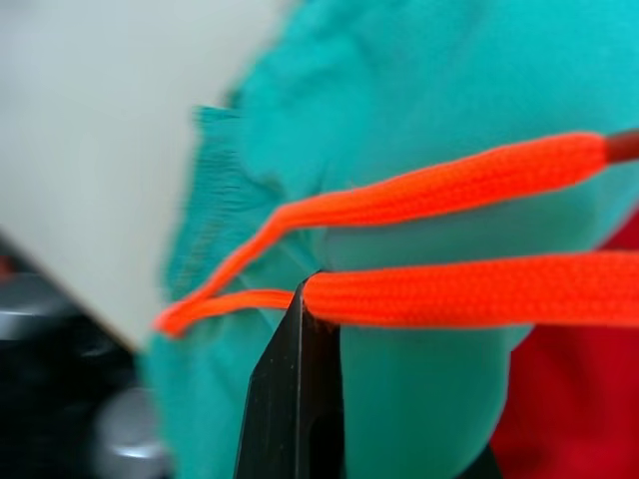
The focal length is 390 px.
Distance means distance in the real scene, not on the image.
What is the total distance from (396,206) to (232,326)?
78mm

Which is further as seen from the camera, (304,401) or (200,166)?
(200,166)

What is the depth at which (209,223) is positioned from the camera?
15.8cm

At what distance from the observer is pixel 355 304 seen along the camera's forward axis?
65 millimetres

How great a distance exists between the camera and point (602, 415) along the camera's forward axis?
92 millimetres

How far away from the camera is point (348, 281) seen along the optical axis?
6.7cm

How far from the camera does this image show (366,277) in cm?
6.6

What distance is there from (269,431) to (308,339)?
15 mm

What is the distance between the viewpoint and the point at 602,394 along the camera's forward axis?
0.09 metres

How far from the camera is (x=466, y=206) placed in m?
0.06

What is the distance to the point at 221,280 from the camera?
0.429ft

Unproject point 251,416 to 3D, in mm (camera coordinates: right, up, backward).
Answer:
(-12, -31, -67)

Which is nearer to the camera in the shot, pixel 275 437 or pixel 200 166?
pixel 275 437

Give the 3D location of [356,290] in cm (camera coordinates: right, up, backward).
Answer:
(0.6, -0.9, -6.6)

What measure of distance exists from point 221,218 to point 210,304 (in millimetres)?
37

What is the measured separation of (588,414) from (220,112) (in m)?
0.17

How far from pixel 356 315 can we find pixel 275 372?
17 millimetres

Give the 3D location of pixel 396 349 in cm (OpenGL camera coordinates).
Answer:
(1.3, -2.0, -6.7)

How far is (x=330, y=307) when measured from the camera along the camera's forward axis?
2.65 inches
